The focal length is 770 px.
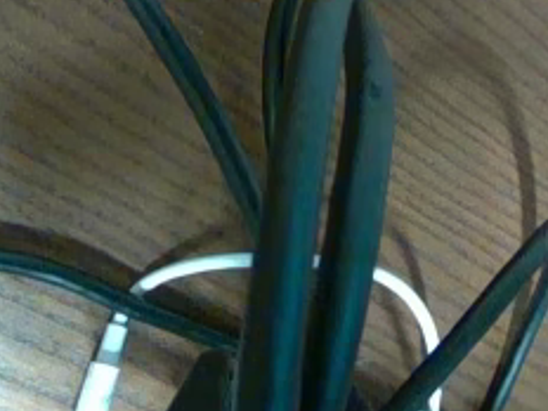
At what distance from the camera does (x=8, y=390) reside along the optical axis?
0.156m

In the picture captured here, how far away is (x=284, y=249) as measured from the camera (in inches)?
2.96

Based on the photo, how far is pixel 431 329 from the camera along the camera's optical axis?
192mm

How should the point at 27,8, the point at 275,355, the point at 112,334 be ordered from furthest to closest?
the point at 112,334 > the point at 27,8 > the point at 275,355

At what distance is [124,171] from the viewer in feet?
0.512

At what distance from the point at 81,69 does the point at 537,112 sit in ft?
0.380

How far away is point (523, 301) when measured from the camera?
205 millimetres

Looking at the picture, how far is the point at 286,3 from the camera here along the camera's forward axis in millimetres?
160

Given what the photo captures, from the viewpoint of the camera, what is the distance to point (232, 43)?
160 mm

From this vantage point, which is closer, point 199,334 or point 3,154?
point 3,154

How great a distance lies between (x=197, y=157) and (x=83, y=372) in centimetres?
5.0

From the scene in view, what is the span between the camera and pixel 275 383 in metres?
0.073

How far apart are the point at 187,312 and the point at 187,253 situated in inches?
0.51

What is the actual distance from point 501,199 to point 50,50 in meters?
0.117

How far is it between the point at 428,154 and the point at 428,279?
31 mm

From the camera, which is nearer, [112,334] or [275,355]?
[275,355]

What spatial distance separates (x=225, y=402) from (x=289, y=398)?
0.012 meters

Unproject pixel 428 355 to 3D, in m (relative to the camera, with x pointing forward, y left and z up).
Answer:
(0.187, -0.037, -0.035)

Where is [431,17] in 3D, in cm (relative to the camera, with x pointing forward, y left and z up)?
(17.8, -3.7, 4.4)

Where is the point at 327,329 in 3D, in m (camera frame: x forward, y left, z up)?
(0.078, -0.005, -0.012)

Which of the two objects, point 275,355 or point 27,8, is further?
point 27,8

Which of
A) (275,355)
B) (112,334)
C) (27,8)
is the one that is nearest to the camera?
(275,355)

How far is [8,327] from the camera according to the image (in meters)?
0.153
